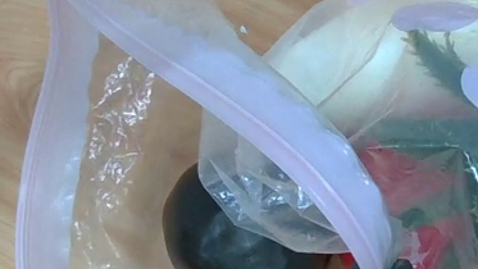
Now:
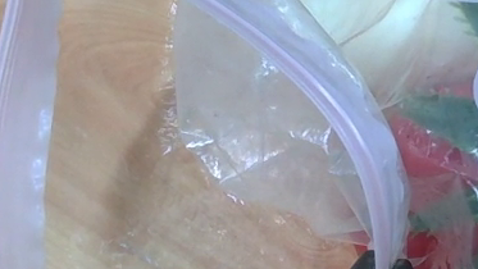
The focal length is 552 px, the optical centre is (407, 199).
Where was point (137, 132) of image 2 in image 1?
[140, 176]
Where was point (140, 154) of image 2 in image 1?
[143, 195]
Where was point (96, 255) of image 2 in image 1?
out of view
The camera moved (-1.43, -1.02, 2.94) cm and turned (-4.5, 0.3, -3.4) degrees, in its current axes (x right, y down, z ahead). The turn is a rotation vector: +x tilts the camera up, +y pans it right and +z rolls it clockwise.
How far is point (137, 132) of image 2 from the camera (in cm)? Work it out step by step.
In image 1: (140, 176)
Lens distortion: small
Without the rotation = (140, 176) rotated by (4.5, -0.3, 3.4) degrees = (138, 116)
Shift in y = 116 - 132 = -16 px
Pixels from centre = 116 - 199 = -83 px
Depth = (focal length * move down - pixels from centre * move ahead) / shift = (552 * (-1.02) - (-83) * 2.94) / (-16) = (-563.04 - (-244.02)) / (-16) = -319.02 / (-16) = 19.9 cm
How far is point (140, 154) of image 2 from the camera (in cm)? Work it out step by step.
In image 1: (143, 195)
Lens distortion: small
Without the rotation = (143, 195) rotated by (4.5, -0.3, 3.4) degrees = (140, 136)
Shift in y = 136 - 154 = -18 px
Pixels from centre = 136 - 199 = -63 px
Depth = (focal length * move down - pixels from centre * move ahead) / shift = (552 * (-1.02) - (-63) * 2.94) / (-18) = (-563.04 - (-185.22)) / (-18) = -377.82 / (-18) = 21.0 cm
